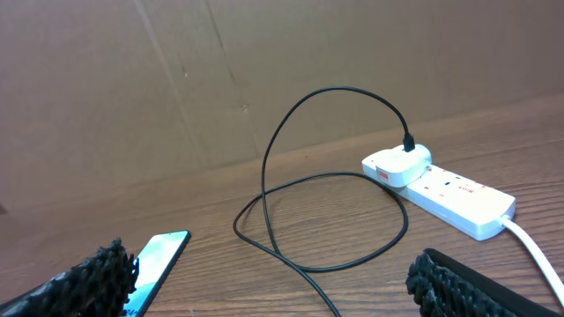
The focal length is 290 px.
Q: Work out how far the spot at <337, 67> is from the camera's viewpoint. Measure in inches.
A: Roughly 22.0 in
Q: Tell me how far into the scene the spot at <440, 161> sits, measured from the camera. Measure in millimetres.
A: Roughly 437 mm
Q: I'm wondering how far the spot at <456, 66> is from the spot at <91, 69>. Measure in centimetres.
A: Roughly 75.5 cm
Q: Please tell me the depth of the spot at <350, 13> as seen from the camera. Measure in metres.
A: Roughly 0.515 m
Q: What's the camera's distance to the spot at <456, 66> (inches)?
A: Roughly 20.8 in
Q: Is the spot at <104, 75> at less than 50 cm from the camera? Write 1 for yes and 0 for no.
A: 0
